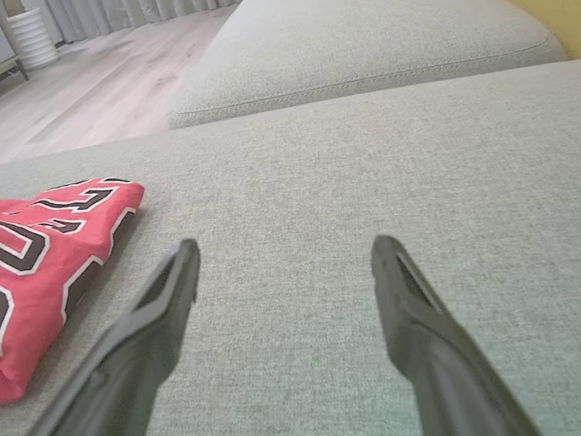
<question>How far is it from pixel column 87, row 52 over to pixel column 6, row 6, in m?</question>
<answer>0.570 meters.</answer>
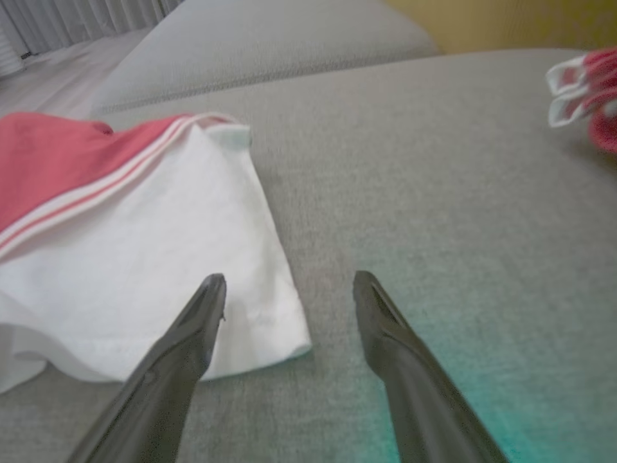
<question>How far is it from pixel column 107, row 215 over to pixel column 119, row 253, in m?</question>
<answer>0.023 meters.</answer>
